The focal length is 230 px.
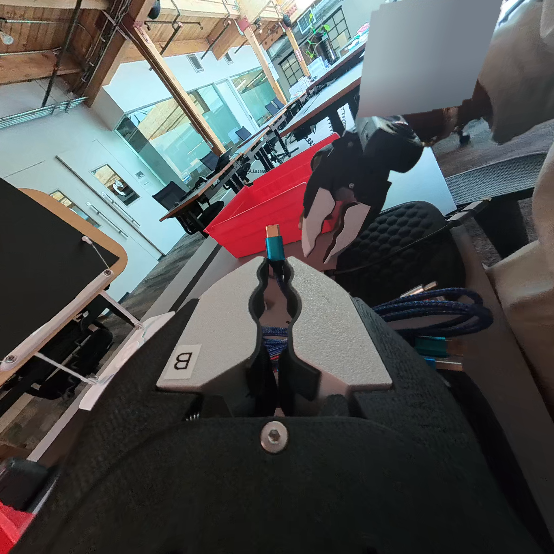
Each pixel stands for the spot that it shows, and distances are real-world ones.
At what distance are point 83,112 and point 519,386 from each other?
6668 millimetres

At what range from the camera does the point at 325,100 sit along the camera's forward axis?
5.036 ft

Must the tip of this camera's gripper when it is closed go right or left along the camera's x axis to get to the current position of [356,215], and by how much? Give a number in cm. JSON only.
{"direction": "right", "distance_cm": 9.8}

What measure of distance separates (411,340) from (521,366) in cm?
7.4

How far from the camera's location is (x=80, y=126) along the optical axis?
4.373m

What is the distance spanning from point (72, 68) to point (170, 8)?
204.2cm

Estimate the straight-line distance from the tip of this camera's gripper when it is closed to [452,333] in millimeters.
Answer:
121

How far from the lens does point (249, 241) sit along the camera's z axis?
50.7 centimetres

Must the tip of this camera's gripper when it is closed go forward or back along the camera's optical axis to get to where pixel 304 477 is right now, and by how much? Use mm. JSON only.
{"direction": "back", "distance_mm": 100}

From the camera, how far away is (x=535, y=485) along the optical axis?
117mm

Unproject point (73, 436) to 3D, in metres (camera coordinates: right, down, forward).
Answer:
(-0.364, 0.286, 0.415)

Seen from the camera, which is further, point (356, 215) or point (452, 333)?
point (356, 215)

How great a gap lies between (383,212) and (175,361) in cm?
33.5

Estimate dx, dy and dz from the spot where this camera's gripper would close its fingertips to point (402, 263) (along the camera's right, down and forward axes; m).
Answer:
(0.133, -0.004, 0.101)

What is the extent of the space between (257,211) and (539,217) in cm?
34.8

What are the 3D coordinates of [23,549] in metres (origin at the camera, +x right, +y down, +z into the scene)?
(-0.042, 0.046, 0.039)

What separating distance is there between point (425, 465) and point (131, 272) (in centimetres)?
538.8

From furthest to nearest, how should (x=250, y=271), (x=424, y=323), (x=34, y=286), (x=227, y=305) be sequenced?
(x=34, y=286), (x=424, y=323), (x=250, y=271), (x=227, y=305)

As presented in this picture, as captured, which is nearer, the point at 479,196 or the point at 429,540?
the point at 429,540

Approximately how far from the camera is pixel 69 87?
4353mm

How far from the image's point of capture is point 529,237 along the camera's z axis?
2.657 ft

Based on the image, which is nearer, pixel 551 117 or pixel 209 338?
pixel 209 338

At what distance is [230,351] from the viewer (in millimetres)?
73

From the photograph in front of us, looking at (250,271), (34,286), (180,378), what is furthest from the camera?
(34,286)

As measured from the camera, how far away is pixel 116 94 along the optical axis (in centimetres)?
444.4

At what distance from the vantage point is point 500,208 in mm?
354

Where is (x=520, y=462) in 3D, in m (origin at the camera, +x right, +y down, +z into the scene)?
(0.130, 0.099, 0.124)
